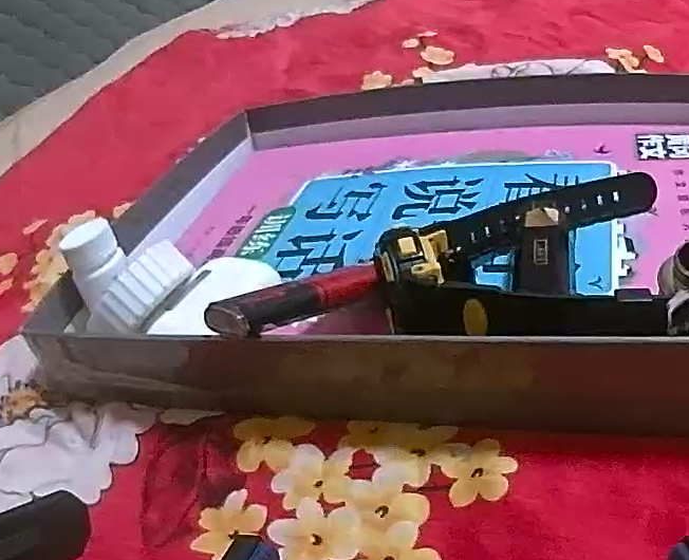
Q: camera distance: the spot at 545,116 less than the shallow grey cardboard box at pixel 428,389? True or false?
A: False
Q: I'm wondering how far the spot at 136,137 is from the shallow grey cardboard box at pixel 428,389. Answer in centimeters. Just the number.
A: 41.9
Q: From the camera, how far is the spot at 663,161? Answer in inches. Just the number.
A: 11.5
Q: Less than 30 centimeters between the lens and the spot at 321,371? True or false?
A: True
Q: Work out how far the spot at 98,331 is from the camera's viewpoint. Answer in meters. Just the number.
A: 0.257
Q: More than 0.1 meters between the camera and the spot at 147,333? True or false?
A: True
